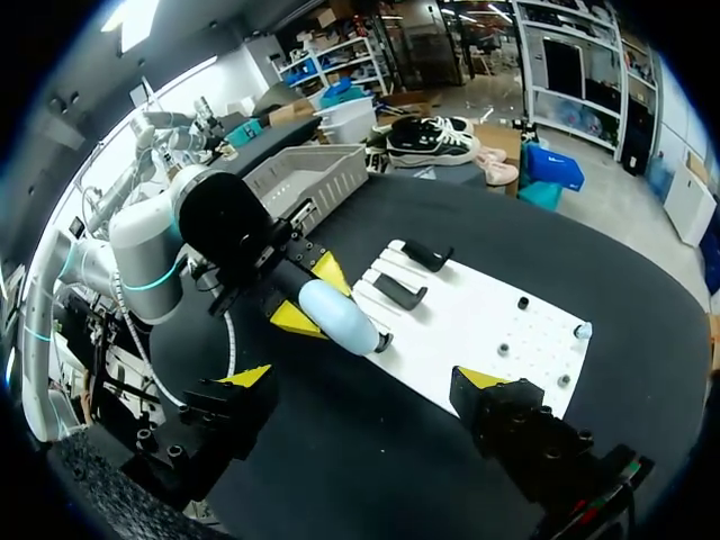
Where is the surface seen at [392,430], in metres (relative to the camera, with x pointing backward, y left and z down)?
(-0.207, -0.028, 0.151)

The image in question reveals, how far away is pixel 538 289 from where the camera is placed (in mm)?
235

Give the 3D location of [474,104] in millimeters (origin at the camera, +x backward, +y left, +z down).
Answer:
(-2454, -1590, -2600)

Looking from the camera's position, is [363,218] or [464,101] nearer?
[363,218]

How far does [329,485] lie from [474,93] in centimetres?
473.2

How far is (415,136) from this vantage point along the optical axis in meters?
0.611

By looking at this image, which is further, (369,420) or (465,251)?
(465,251)

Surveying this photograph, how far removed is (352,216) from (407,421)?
1.130ft

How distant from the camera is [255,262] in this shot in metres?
0.189

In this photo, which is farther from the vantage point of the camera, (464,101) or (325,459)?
(464,101)

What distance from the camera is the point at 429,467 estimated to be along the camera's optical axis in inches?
6.80

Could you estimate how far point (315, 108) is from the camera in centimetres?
215.7

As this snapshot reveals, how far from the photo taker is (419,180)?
0.431 metres

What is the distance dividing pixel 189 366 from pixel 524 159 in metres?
1.572

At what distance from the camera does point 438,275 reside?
0.286m

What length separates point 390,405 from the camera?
0.223 meters

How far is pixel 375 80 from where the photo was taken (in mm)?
2508

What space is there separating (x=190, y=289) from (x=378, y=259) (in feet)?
1.607

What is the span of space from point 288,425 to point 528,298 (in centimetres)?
31.4

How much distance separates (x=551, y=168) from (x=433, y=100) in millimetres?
1752

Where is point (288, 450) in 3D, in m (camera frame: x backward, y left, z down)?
(-0.220, 0.091, 0.200)

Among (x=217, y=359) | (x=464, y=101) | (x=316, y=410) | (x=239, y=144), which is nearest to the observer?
(x=316, y=410)

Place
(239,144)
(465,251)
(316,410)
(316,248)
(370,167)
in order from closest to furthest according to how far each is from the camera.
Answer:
(316,248), (316,410), (465,251), (370,167), (239,144)
